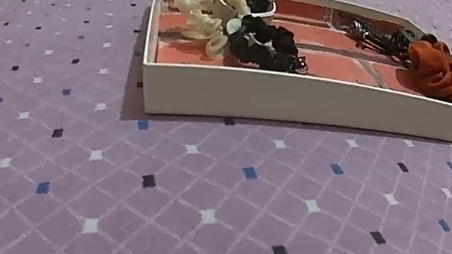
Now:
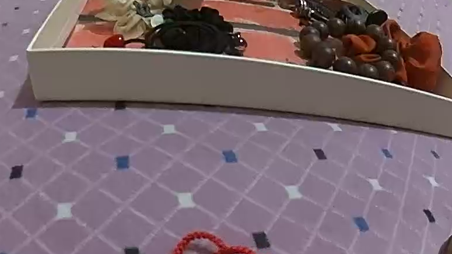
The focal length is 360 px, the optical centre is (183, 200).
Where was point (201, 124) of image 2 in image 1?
[306, 140]
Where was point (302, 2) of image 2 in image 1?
[357, 24]
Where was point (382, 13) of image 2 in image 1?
[432, 36]
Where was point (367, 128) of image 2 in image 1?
[433, 143]
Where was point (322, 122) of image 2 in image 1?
[399, 138]
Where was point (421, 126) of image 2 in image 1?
out of view
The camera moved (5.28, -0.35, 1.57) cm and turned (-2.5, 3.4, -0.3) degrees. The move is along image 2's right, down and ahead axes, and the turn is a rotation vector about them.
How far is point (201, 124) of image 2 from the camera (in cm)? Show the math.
Same point in image 1: (306, 140)
Lens distortion: too large to triangulate
Depth by eye: about 19.5 cm
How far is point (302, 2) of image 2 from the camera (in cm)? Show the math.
Same point in image 1: (357, 24)
Lens distortion: too large to triangulate
Depth by eye: about 33.2 cm
